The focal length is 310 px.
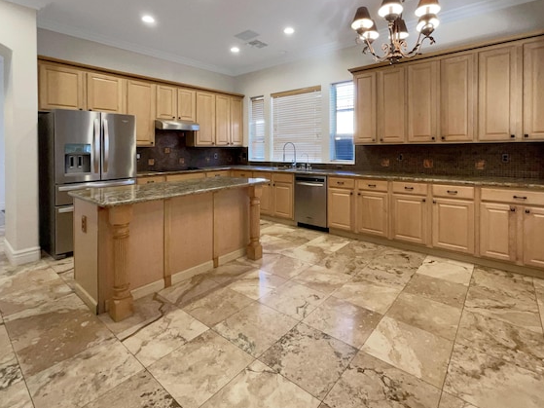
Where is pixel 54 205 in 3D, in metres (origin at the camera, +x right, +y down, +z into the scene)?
(-2.69, 0.02, 3.84)

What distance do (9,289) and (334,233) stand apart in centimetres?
403

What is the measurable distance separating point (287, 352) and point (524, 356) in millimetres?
1512

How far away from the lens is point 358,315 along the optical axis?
2449 mm

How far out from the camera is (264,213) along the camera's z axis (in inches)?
234

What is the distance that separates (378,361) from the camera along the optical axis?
1.91 meters

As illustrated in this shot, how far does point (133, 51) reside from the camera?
536cm

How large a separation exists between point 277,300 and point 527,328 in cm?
191

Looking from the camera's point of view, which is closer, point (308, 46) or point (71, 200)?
point (71, 200)

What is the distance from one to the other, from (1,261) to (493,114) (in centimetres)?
615

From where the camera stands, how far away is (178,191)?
2.82 meters

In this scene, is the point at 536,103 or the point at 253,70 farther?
the point at 253,70

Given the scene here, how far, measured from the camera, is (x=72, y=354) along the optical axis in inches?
79.2

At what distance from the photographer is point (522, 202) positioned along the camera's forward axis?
10.4 feet

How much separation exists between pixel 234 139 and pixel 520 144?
5.04m

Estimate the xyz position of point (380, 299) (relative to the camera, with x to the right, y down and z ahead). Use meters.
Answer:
(0.97, 0.85, 2.72)

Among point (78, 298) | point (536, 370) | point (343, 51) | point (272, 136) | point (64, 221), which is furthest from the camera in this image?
point (272, 136)

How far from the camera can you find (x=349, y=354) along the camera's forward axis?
77.7 inches

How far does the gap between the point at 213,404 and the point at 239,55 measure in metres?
5.82

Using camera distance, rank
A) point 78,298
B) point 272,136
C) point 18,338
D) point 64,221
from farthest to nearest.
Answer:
1. point 272,136
2. point 64,221
3. point 78,298
4. point 18,338

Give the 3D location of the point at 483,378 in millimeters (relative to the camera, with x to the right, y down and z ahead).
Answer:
(1220, 1005, 1746)

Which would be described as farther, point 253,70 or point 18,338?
point 253,70

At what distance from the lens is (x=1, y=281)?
126 inches
